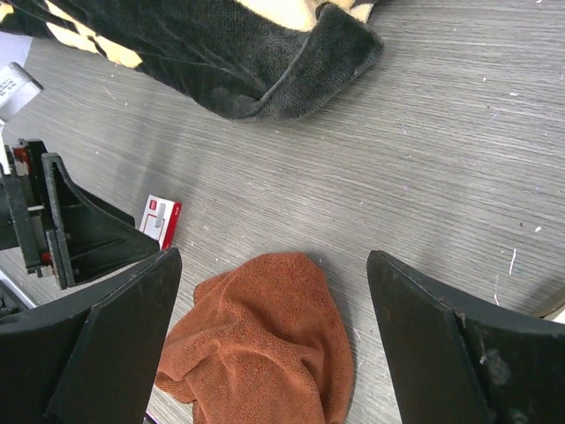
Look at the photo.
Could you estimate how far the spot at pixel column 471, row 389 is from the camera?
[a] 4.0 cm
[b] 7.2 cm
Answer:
b
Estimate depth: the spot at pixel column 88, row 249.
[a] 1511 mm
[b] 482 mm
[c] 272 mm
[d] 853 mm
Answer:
c
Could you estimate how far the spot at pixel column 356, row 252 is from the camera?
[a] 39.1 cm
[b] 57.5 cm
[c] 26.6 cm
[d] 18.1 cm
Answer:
c
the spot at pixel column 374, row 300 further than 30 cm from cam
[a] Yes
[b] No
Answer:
b
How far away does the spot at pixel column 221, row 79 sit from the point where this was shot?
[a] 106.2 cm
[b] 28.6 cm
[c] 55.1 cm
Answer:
b
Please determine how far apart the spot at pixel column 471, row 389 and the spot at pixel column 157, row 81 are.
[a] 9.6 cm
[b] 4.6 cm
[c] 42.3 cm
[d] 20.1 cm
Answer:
c
